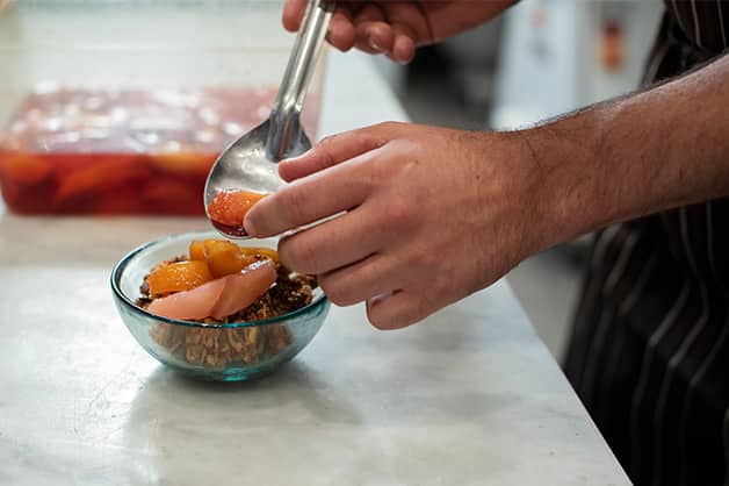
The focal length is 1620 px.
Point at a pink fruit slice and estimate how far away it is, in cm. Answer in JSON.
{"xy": [218, 294], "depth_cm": 90.8}
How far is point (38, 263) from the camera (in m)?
1.078
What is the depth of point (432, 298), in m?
0.876
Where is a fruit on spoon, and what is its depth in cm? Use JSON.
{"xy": [232, 209], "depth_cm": 91.2}
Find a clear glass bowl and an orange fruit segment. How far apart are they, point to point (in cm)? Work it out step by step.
Clear glass bowl: pixel (209, 338), depth: about 90.5 cm
Orange fruit segment: pixel (178, 277), depth: about 91.9 cm
Difference across the image: about 3.9 cm
Depth difference = 91.9 - 90.5 = 1.4 cm
Distance = sqrt(difference across the image^2 + depth difference^2) = sqrt(3.9^2 + 1.4^2) = 4.1 cm
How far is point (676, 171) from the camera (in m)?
0.900
